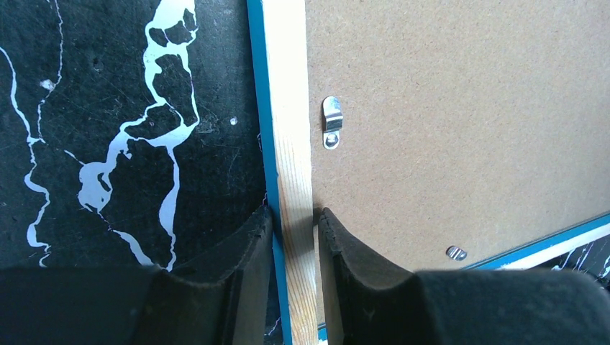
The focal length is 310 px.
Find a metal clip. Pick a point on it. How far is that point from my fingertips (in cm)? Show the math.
Where the fingertips would meet: at (294, 212), depth ≈ 14.9 cm
Metal clip: at (331, 107), depth ≈ 13.1 cm
Ahead = object depth − fingertip depth = 13.1 − 14.9 = -1.8 cm
Right of the fingertips ≈ 1.6 cm
Down from the fingertips ≈ -4.6 cm
Total distance = √(ahead² + right² + down²) = √((-1.8)² + 1.6² + (-4.6)²) = 5.2 cm
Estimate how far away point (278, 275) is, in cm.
15.9
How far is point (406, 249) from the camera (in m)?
0.188
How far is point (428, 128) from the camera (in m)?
0.155
